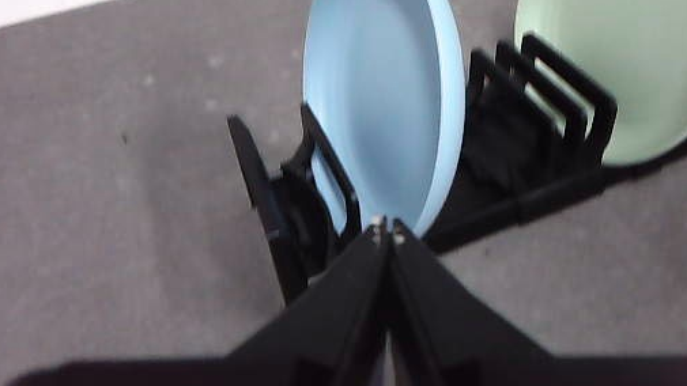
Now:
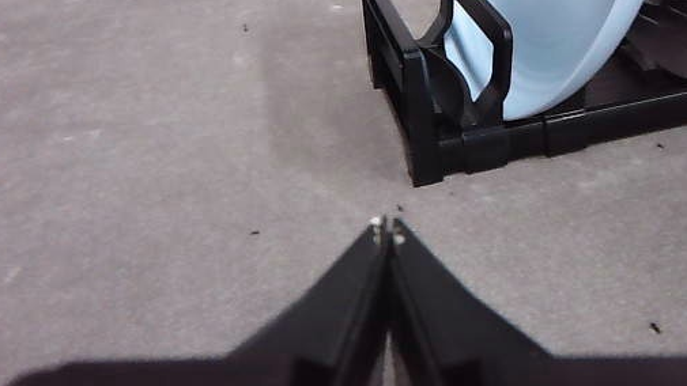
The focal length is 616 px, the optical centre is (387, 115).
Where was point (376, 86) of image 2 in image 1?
[253, 206]
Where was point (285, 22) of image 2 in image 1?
[163, 128]
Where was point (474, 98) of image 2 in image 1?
[336, 231]
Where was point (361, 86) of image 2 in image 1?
[240, 207]
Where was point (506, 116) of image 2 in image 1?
hidden
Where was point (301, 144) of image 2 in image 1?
[189, 283]
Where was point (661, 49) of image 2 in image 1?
[489, 156]
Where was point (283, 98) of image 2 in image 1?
[169, 228]
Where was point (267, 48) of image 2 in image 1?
[149, 164]
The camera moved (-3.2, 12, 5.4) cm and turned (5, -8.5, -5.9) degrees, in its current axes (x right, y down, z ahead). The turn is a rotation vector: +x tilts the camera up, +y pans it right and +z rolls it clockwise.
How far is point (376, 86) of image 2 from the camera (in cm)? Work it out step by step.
Same point in image 1: (253, 206)
Lens distortion: small
Corrected for the turn = (253, 206) rotated by (-5, 8.5, 5.9) degrees = (334, 250)
Disparity in y = 250 - 86 = 164 px
Pixels from centre = 250 - 115 = 135 px
Depth = (focal length · move down - pixels from centre · move ahead) / disparity = (616 · 12 - 135 · 5.4) / 164 = (7392 - 729) / 164 = 6663 / 164 = 40.6 cm
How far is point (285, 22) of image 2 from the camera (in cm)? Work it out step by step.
Same point in image 1: (163, 128)
Lens distortion: small
Corrected for the turn = (163, 128) rotated by (-5, 8.5, 5.9) degrees = (258, 163)
Disparity in y = 163 - 22 = 141 px
Pixels from centre = 163 - 115 = 48 px
Depth = (focal length · move down - pixels from centre · move ahead) / disparity = (616 · 12 - 48 · 5.4) / 141 = (7392 - 259.2) / 141 = 7132.8 / 141 = 50.6 cm
